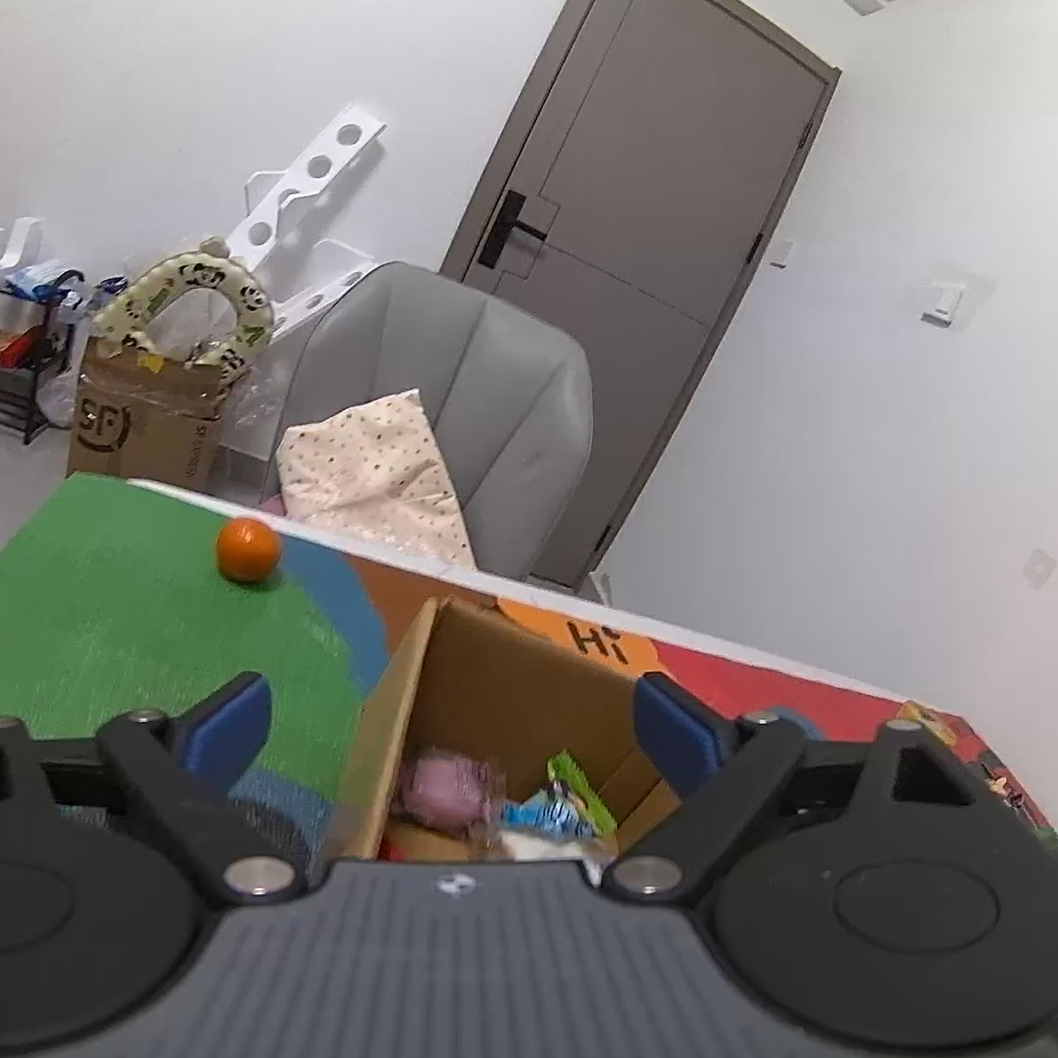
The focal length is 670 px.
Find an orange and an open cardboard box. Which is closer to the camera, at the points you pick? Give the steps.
Orange: at (248, 549), depth ≈ 39.9 cm
Open cardboard box: at (524, 687), depth ≈ 29.8 cm
Depths: 29.8 < 39.9
Closer: open cardboard box
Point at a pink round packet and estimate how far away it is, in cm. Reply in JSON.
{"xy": [452, 781], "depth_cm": 28.7}
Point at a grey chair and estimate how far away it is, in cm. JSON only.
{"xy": [452, 403], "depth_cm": 104.3}
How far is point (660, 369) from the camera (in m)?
1.938
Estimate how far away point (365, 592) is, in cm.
45.8
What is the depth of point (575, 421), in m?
0.991
